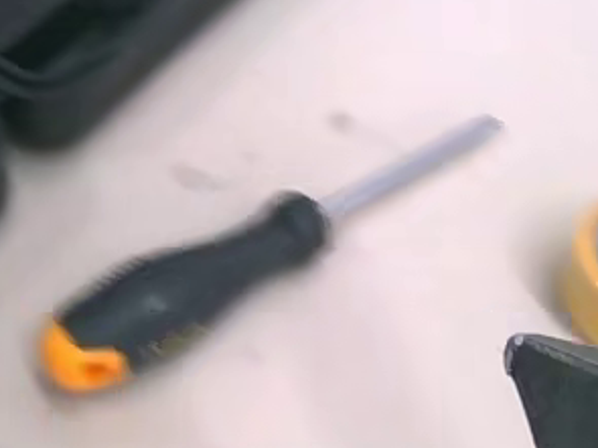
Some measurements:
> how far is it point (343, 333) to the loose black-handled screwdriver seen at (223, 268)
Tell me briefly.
0.038 m
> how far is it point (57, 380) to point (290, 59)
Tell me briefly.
0.140 m
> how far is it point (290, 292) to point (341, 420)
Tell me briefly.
0.039 m
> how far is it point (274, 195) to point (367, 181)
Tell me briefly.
0.028 m
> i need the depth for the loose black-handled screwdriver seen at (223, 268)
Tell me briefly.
0.204 m.
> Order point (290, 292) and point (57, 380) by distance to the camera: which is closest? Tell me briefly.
Point (57, 380) is closer.
